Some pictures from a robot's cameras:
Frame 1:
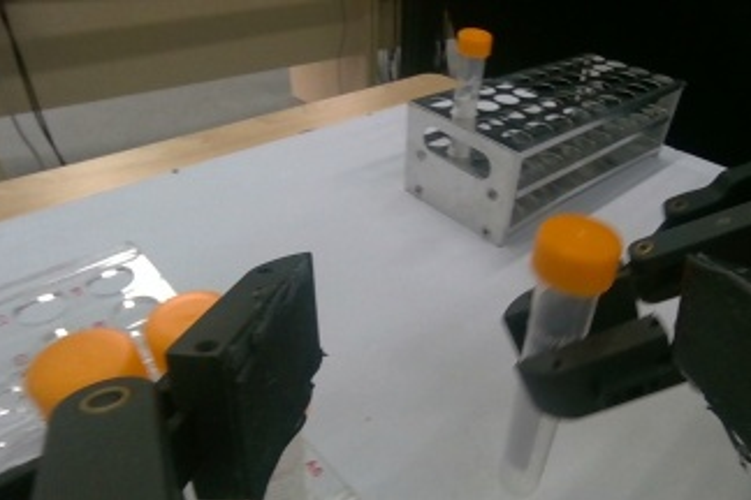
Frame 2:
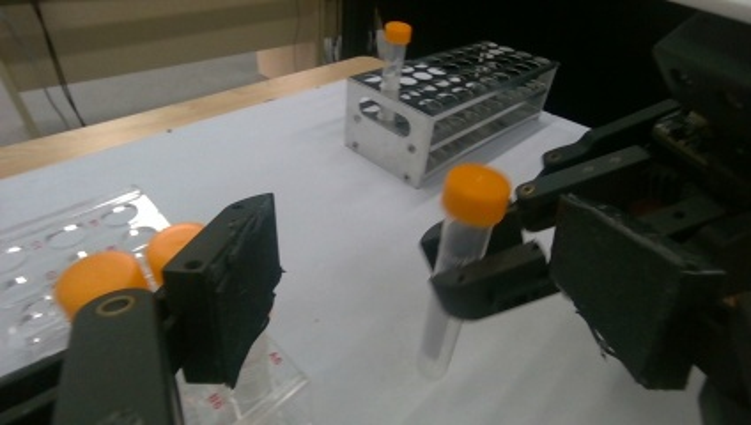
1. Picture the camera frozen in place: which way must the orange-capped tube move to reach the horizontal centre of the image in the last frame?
Right.
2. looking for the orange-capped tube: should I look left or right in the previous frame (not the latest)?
Left.
